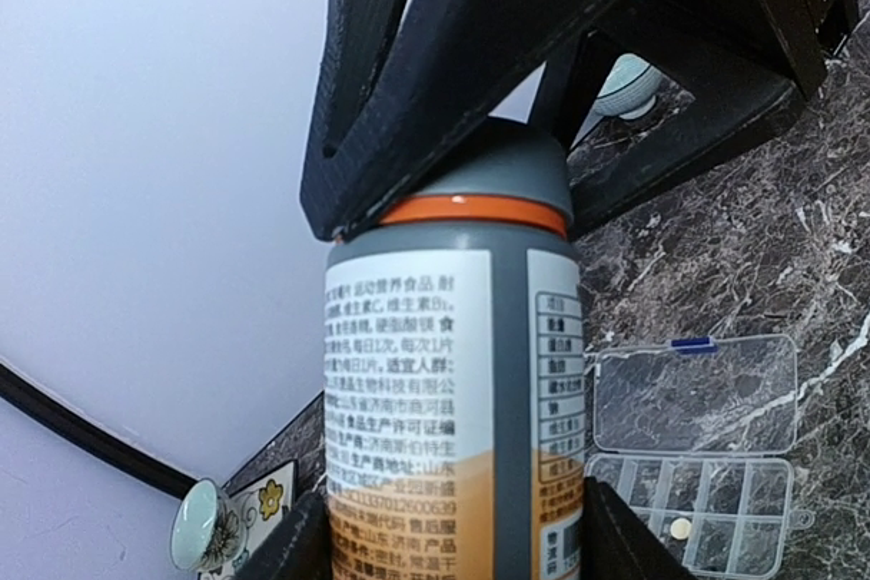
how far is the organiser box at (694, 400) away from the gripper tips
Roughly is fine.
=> Approximately 24cm.
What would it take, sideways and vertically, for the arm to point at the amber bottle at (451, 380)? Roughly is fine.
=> 0cm left, 4cm up.
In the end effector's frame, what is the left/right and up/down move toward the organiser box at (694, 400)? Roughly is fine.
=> 15cm right, 11cm down.
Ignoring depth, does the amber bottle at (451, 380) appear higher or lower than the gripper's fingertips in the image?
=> Higher.
